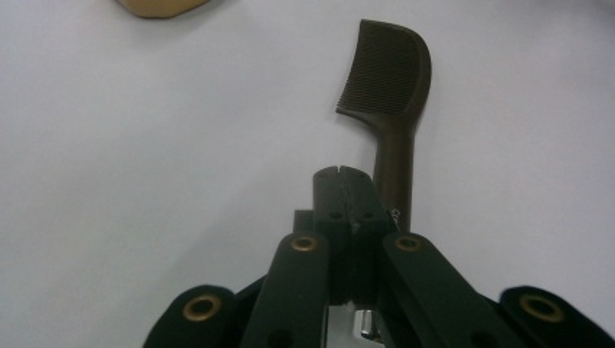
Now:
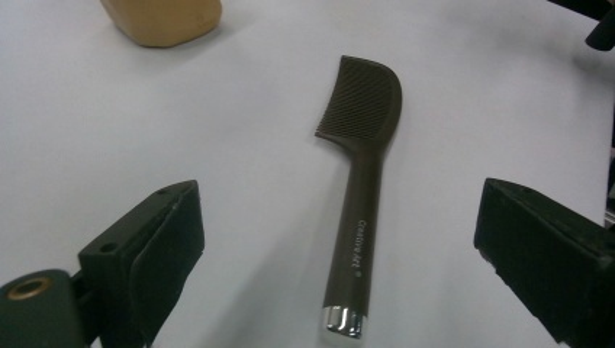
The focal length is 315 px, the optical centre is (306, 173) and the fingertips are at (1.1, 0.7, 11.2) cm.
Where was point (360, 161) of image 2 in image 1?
[388, 139]
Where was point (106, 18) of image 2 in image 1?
out of view
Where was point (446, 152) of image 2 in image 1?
[481, 126]
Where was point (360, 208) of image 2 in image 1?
[392, 193]
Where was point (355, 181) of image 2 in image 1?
[384, 162]
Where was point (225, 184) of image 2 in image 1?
[239, 170]
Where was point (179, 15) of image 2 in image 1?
out of view
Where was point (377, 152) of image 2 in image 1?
[407, 129]
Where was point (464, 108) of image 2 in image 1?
[500, 74]
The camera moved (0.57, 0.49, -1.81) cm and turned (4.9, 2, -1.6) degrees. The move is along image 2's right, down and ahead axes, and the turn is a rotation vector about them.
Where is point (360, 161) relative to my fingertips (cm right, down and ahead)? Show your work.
Match in image 1: (388, 139)
Lens distortion: small
Without the rotation = (388, 139) rotated by (-4.9, -2, 1.6) degrees = (376, 168)
Disparity in x = 376 - 360 = 16 px
Pixels from centre = 376 - 306 = 70 px
Depth = (focal length × move right - pixels from centre × move ahead) / disparity = (315 × 0.57 - 70 × (-1.81)) / 16 = (179.55 - (-126.7)) / 16 = 306.25 / 16 = 19.1 cm
Right of the camera = (x - centre x) × depth / focal length = (360 - 306) × 19.1 / 315 = 3.3 cm
Down from the camera = (y - centre y) × depth / focal length = (161 - 173) × 19.1 / 315 = -0.7 cm
Offset = (right, down, depth) - fingertips = (3.3, -0.7, 19.1) - (1.1, 0.7, 11.2) = (2.2, -1.4, 7.9) cm
Between the fingers? no
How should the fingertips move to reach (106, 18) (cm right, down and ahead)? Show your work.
Match in image 1: out of view, so can't triangulate
Depth by eye ≈ 24.7 cm
Right of the camera ≈ -15.9 cm
Down from the camera ≈ -12.3 cm
Offset = (right, down, depth) - fingertips = (-15.9, -12.3, 24.7) - (1.1, 0.7, 11.2) = (-17.0, -13.0, 13.5) cm
Between the fingers? no
